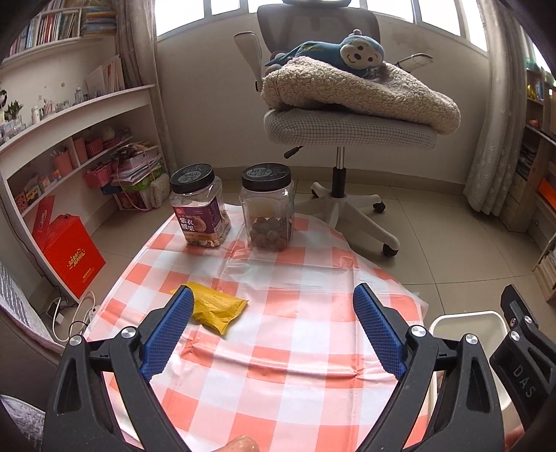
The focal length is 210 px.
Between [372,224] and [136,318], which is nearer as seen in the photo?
[136,318]

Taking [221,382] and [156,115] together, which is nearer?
[221,382]

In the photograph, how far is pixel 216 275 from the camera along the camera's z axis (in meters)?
0.403

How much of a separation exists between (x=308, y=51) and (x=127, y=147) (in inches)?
43.36

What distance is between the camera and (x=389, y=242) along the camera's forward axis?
2.305 ft

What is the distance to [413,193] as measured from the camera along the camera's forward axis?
3.637 feet

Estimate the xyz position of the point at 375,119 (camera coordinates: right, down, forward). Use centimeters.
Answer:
(23.2, -25.1, 40.0)

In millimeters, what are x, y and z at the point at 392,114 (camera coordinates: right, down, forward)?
(275, -268, 387)

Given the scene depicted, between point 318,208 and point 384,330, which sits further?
point 318,208

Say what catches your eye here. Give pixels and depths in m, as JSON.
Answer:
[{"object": "blue monkey plush", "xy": [348, 52], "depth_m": 0.357}, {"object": "bench", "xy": [278, 348], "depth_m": 0.285}, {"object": "labelled jar", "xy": [200, 209], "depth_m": 0.400}, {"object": "yellow packet", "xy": [215, 308], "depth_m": 0.330}, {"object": "grey office chair", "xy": [348, 129], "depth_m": 0.390}, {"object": "nut jar", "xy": [268, 209], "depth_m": 0.390}]

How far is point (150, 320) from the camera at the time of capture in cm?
7.6

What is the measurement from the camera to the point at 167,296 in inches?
14.52

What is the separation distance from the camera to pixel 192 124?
3.794ft

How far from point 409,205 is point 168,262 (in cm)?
116.7

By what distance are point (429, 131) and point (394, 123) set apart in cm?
12.6

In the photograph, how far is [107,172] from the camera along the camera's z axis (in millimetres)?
982

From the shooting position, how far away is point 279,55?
21.42 inches

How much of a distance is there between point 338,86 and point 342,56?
0.127 metres
